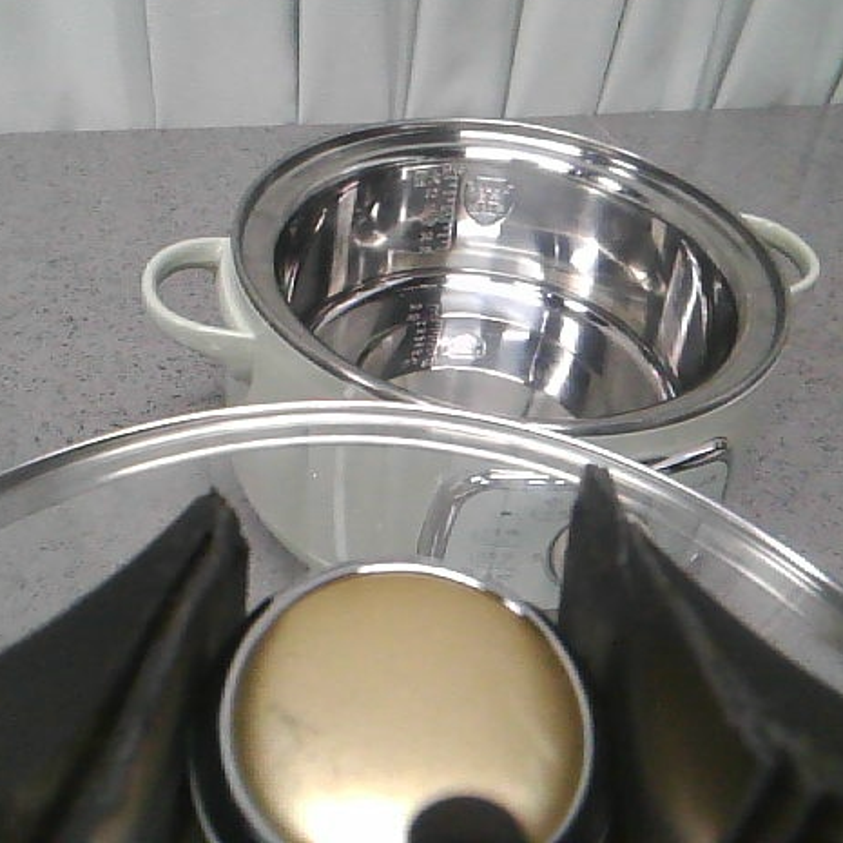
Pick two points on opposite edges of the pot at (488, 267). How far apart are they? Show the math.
Actual size ≈ 22.1 cm
Edge pixels: (235, 232), (782, 342)
Apparent size = √((782 − 235)² + (342 − 232)²) = 558 px
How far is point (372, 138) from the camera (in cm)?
43.8
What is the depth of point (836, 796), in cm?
6.4
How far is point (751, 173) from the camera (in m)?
0.78
